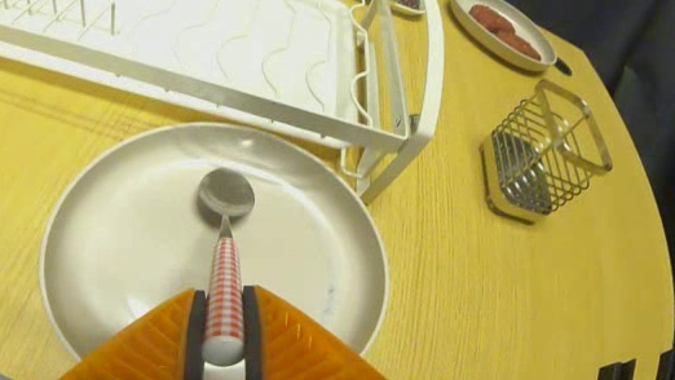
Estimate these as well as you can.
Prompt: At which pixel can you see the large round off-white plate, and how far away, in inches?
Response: (131,243), 8.9 inches

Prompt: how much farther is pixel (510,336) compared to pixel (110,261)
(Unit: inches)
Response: Approximately 3.0 inches.

